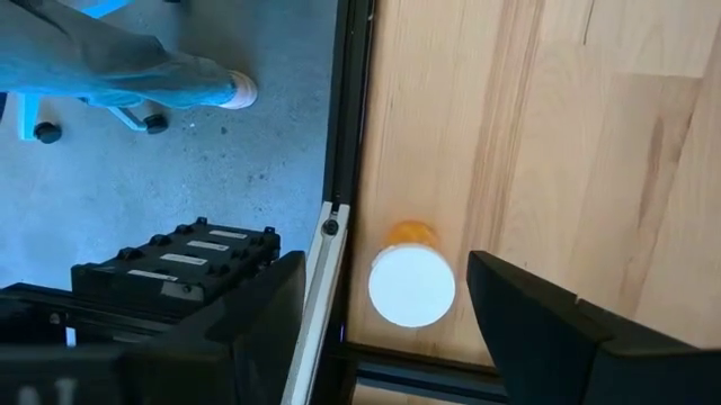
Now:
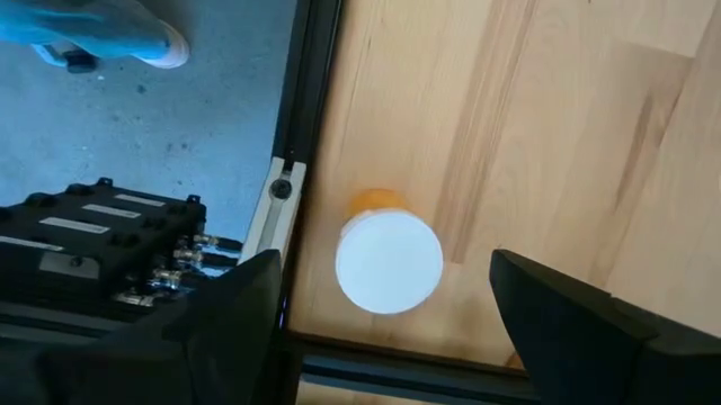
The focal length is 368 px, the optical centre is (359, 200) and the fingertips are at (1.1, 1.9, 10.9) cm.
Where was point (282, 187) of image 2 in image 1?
[331, 226]
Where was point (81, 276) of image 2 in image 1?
[191, 299]
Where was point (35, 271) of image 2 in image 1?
[159, 296]
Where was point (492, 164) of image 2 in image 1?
[510, 194]
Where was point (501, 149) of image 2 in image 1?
[516, 180]
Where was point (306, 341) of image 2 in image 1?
[361, 350]
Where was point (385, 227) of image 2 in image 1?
[405, 258]
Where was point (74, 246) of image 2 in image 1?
[185, 276]
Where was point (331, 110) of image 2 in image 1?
[366, 159]
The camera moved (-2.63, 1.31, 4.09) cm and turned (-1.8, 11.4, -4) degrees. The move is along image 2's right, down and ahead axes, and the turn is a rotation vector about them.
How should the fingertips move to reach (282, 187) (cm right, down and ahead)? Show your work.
In image 1: (331, 226)
Lens distortion: small
Corrected for the turn = (331, 226) rotated by (1.8, -11.4, 4) degrees = (254, 210)
Disparity in x = 254 - 282 = -28 px
Pixels from centre = 254 - 359 = -105 px
Depth = (focal length * move right - pixels from centre * move ahead) / disparity = (368 * (-2.63) - (-105) * 4.09) / (-28) = (-967.84 - (-429.45)) / (-28) = -538.39 / (-28) = 19.2 cm
Right of the camera = (x - centre x) * depth / focal length = (282 - 359) * 19.2 / 368 = -4.0 cm
Down from the camera = (y - centre y) * depth / focal length = (187 - 200) * 19.2 / 368 = -0.7 cm
Offset = (right, down, depth) - fingertips = (-4.0, -0.7, 19.2) - (1.1, 1.9, 10.9) = (-5.1, -2.6, 8.3) cm
Between the fingers? no
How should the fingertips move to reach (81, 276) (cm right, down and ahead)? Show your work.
In image 1: (191, 299)
Lens distortion: small
Corrected for the turn = (191, 299) rotated by (1.8, -11.4, 4) degrees = (87, 282)
Disparity in x = 87 - 81 = 6 px, too small to triangulate
Depth by eye ~ 21.1 cm
Right of the camera ~ -16.2 cm
Down from the camera ~ 4.4 cm
Offset = (right, down, depth) - fingertips = (-16.2, 4.4, 21.1) - (1.1, 1.9, 10.9) = (-17.3, 2.5, 10.2) cm
Between the fingers? no
